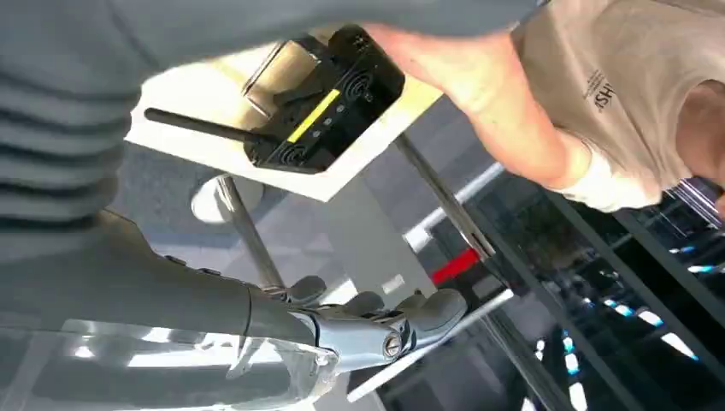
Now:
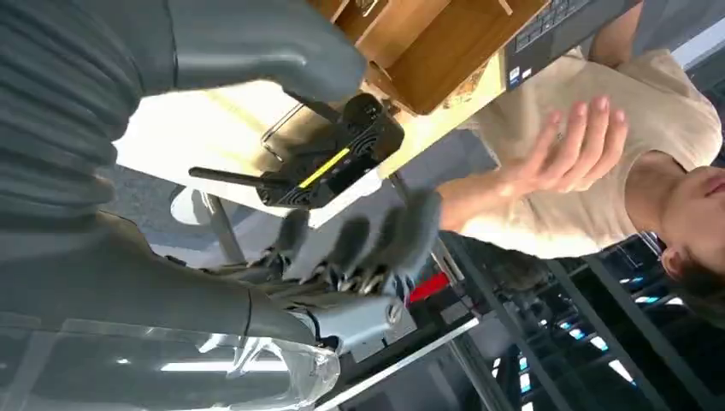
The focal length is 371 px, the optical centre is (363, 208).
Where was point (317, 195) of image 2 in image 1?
[314, 154]
